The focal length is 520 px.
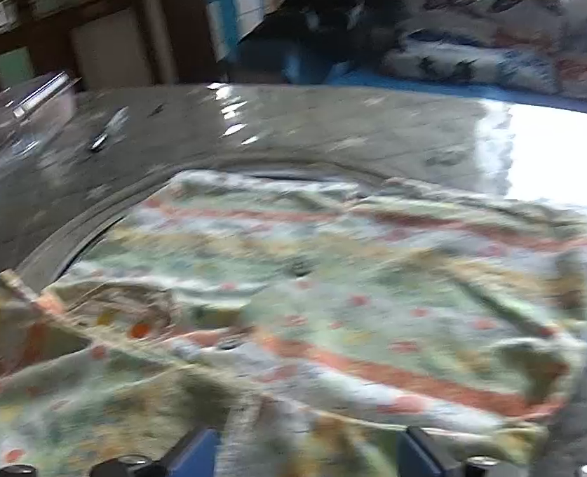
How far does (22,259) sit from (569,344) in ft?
1.262

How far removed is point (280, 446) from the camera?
0.194 metres

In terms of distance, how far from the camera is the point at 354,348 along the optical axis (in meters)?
0.247

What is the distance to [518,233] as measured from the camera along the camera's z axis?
302 mm

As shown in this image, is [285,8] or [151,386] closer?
[151,386]

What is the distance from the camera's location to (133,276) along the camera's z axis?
1.090 feet

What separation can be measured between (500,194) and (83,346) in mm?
290

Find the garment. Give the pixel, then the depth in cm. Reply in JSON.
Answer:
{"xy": [307, 301], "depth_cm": 28.3}

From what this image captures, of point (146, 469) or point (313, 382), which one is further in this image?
point (313, 382)

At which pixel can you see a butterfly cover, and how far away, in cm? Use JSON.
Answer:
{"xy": [552, 28], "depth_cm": 152.1}

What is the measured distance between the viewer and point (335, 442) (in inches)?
7.52

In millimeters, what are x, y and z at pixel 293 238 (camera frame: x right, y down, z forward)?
(0, 0, 341)

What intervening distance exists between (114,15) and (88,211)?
8.993 feet

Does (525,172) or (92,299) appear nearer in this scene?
(92,299)

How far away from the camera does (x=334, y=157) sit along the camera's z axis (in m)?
0.436

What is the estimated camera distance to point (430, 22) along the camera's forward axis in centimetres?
173.8

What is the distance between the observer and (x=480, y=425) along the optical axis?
0.619 ft

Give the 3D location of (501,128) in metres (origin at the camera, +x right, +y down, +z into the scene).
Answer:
(0.193, -0.108, 0.456)

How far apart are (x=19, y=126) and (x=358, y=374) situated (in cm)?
53.1
